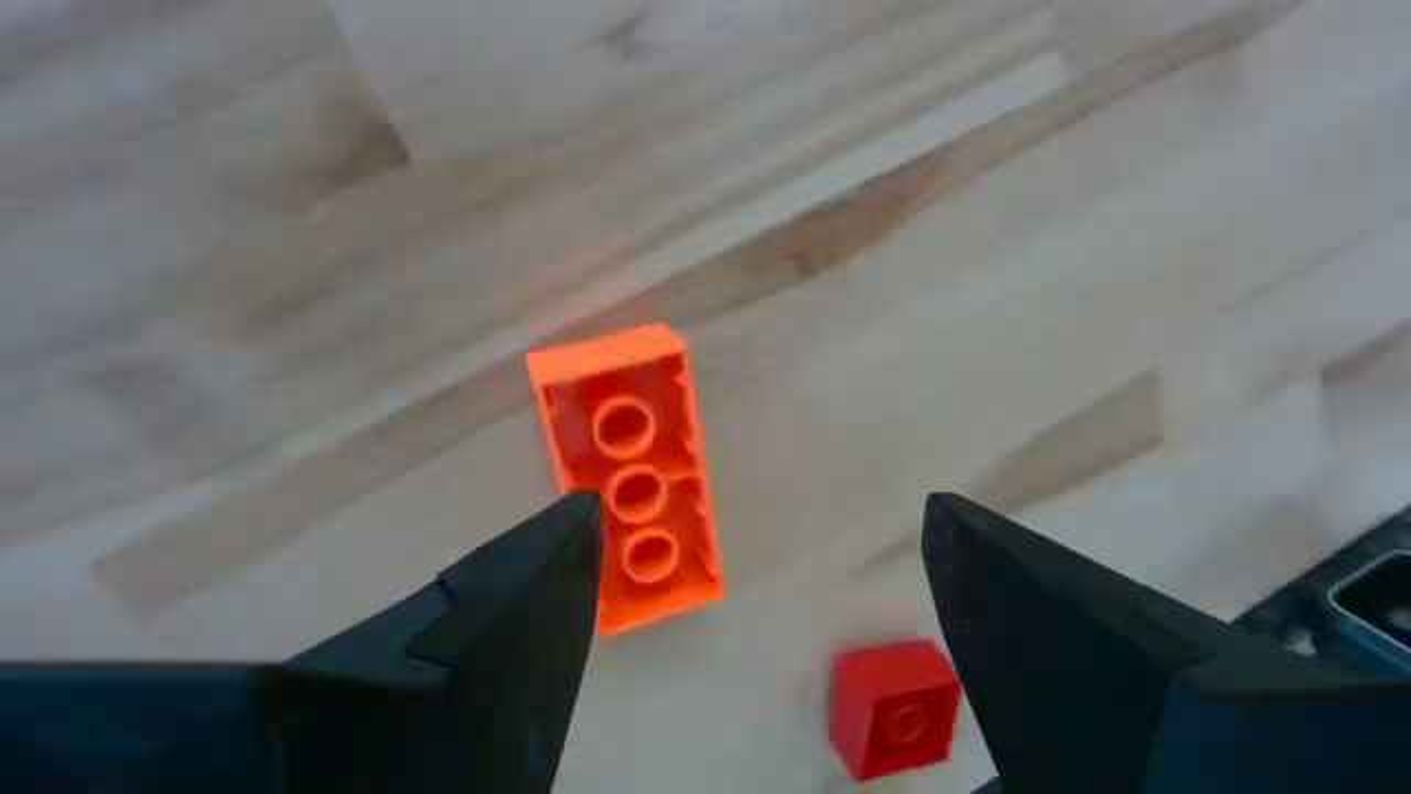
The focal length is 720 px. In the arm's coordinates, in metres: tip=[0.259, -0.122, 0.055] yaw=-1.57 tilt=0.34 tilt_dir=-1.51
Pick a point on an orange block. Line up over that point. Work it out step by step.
Orange block: at (614, 389)
Going straight down, the gripper lands at: (679, 421)
Error right in the picture: about -0.014 m
Error up in the picture: about 0.008 m
Picture right, in the arm's axes = (cos(yaw), sin(yaw)) = (cos(-1.57), sin(-1.57)) = (0.001, -1.000)
Picture up, in the arm's axes = (-sin(yaw), cos(yaw)) = (1.000, 0.001)
Move = error right * picture right + error up * picture up = -0.014 * (0.001, -1.000) + 0.008 * (1.000, 0.001) = (0.008, 0.014) m
Goal = tip + move = (0.259, -0.122) + (0.008, 0.014) = (0.267, -0.108) m
Length of the move = sqrt(0.008^2 + 0.014^2) = 0.016 m
Lined up already (within 0.02 m)? 0.016 < 0.02, so yes
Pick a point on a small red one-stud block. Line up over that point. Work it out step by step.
Small red one-stud block: at (894, 698)
Going straight down, the gripper lands at: (679, 421)
Error right in the picture: about 0.062 m
Error up in the picture: about -0.093 m
Picture right, in the arm's axes = (cos(yaw), sin(yaw)) = (cos(-1.57), sin(-1.57)) = (0.001, -1.000)
Picture up, in the arm's axes = (-sin(yaw), cos(yaw)) = (1.000, 0.001)
Move = error right * picture right + error up * picture up = 0.062 * (0.001, -1.000) + (-0.093) * (1.000, 0.001) = (-0.093, -0.062) m
Goal = tip + move = (0.259, -0.122) + (-0.093, -0.062) = (0.166, -0.184) m
Length of the move = sqrt((-0.093)^2 + (-0.062)^2) = 0.112 m
Lined up already (within 0.02 m)? 0.112 >= 0.02, so no
